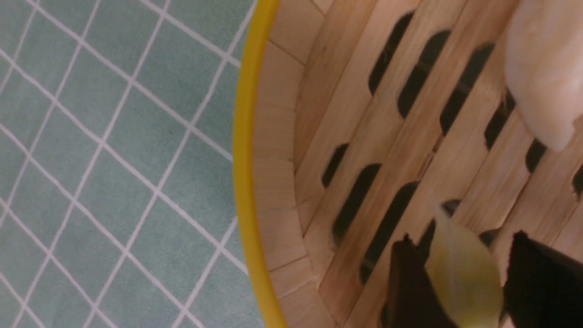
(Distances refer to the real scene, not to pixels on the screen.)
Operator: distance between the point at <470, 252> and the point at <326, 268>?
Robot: 5.4cm.
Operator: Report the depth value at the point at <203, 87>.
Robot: 21.8cm.
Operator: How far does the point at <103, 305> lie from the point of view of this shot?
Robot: 24.0cm.
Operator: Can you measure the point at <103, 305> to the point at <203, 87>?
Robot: 13.9cm.
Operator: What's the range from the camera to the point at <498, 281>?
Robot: 12.5cm.
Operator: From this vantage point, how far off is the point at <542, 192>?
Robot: 13.2cm.
